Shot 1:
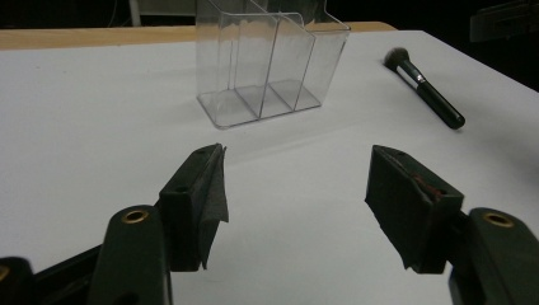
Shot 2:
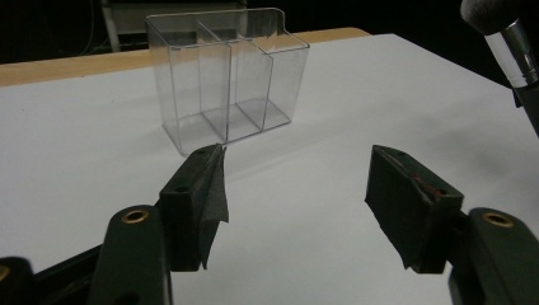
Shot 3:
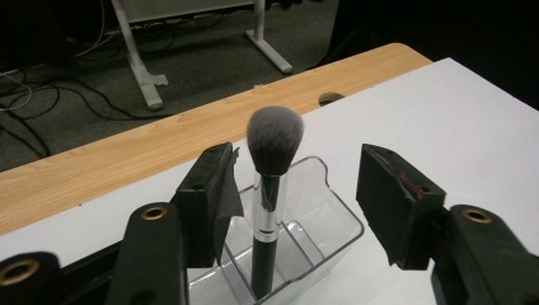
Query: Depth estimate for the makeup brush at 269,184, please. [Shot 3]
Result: About 15.9 centimeters from the camera.
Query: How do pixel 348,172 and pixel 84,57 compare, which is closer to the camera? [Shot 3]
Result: Pixel 348,172 is in front.
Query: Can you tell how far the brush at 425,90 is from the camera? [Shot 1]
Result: Approximately 35.3 centimeters.
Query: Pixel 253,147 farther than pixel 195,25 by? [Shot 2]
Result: Roughly 3.7 centimeters farther from the camera.
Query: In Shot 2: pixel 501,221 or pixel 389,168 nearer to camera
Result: Pixel 501,221, it seems.
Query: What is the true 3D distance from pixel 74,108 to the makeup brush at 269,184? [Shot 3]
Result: I'd say 147.8 centimeters.
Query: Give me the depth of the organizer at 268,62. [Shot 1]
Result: It's 22.3 centimeters away.
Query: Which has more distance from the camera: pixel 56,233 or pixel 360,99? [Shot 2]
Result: Probably pixel 360,99.
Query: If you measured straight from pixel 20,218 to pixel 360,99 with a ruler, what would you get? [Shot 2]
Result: It's about 36.0 centimeters.
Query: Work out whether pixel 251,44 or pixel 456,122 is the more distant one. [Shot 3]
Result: Pixel 251,44 is farther.
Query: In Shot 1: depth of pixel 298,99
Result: Close to 27.6 centimeters.
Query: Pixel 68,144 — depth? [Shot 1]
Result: 20.4 centimeters from the camera.
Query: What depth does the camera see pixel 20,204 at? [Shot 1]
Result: Maybe 16.4 centimeters.
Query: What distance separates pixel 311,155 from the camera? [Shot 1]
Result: I'd say 24.7 centimeters.
